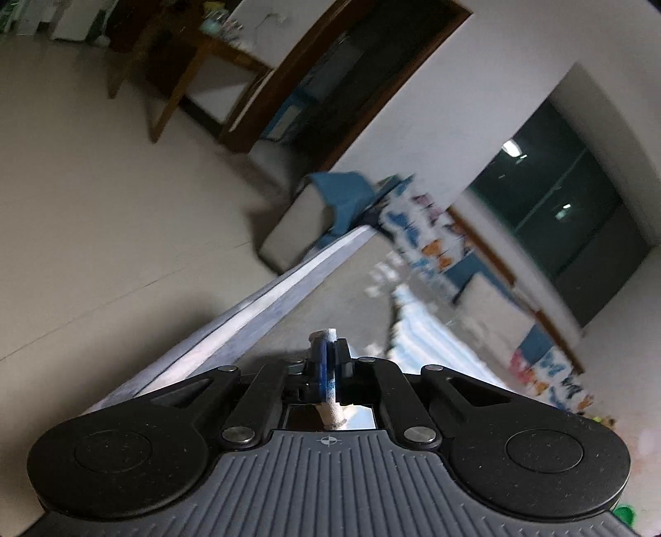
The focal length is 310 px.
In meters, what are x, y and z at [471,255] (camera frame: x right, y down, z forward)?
(0.905, -0.107, 1.825)

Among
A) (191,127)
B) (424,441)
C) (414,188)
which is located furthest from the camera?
(191,127)

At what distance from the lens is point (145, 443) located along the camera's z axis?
0.050 meters

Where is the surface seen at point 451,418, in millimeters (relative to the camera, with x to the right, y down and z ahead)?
(32, 37, 69)

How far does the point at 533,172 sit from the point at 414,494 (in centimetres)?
299.9

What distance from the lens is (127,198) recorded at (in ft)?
3.726

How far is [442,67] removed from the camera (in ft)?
5.469

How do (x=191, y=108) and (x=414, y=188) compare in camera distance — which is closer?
(x=414, y=188)

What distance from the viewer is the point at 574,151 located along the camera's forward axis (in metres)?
2.025

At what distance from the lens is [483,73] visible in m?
1.591

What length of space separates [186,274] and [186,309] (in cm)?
17.5

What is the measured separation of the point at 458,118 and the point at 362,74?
6.646ft

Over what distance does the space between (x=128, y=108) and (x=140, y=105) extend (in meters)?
0.189

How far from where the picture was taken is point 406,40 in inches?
109.22

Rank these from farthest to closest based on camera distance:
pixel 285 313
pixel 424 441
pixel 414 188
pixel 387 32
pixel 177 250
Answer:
1. pixel 387 32
2. pixel 414 188
3. pixel 177 250
4. pixel 285 313
5. pixel 424 441

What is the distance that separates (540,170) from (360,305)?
9.152ft

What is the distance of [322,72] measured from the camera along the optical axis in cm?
334.7

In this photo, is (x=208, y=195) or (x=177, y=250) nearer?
(x=177, y=250)

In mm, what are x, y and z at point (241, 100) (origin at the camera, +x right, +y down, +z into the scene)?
(-685, -1343, 2093)

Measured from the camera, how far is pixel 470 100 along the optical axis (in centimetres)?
168.9

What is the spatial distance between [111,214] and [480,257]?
2044 mm

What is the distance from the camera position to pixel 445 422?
0.069 meters

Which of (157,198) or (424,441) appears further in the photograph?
(157,198)
